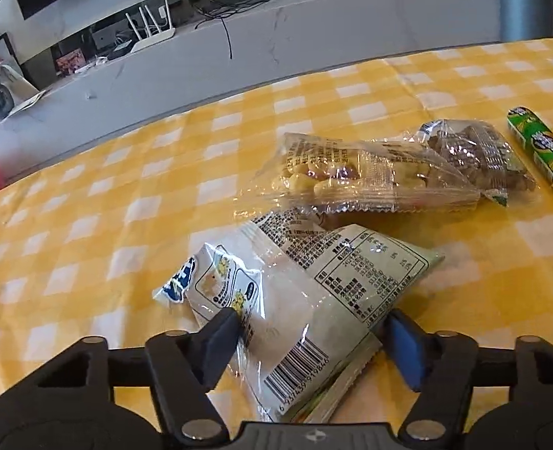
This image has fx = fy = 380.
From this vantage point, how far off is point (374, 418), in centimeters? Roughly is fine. 13 centimeters
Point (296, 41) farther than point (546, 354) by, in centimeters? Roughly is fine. 129 centimeters
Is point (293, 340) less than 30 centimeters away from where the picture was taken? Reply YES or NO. YES
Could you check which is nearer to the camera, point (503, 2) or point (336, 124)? Point (336, 124)
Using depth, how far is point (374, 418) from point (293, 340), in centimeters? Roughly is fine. 5 centimeters
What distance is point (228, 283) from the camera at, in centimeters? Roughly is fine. 16 centimeters
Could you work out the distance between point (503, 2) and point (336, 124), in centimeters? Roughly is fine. 144 centimeters
